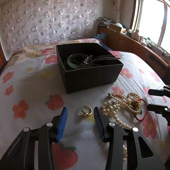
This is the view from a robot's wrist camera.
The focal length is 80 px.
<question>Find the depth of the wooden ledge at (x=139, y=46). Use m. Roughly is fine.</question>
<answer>1.01 meters.</answer>
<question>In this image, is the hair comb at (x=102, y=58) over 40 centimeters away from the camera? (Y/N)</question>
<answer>N.</answer>
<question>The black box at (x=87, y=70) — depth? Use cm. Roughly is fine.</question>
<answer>13 centimeters.</answer>
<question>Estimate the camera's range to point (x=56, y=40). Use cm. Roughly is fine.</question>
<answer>164 centimeters.</answer>
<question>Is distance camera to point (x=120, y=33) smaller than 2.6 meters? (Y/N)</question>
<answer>Y.</answer>
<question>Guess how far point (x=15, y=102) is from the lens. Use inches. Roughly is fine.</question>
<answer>5 inches.</answer>
